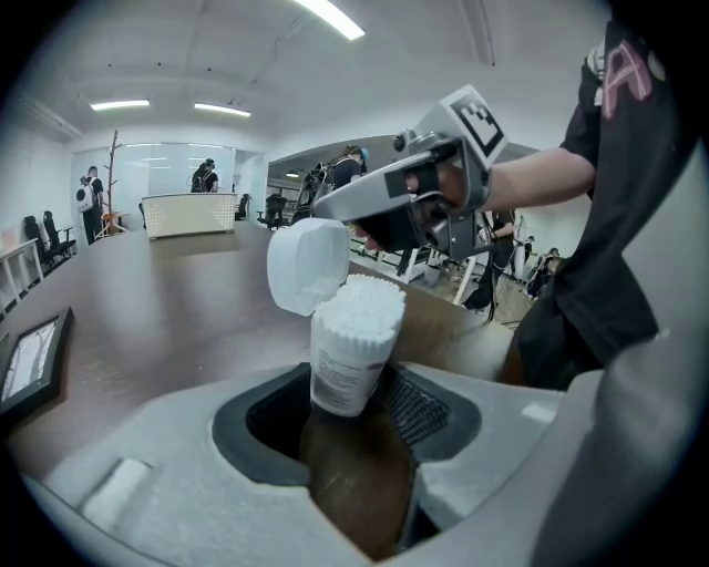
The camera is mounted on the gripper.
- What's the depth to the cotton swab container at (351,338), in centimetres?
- About 8 centimetres.
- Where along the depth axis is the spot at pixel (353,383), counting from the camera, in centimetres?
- About 9 centimetres.
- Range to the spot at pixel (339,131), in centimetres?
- About 263 centimetres.
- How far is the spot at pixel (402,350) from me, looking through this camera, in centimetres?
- About 16 centimetres.
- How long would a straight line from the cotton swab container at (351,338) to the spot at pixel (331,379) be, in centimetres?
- About 4 centimetres.
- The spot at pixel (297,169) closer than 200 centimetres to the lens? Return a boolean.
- False
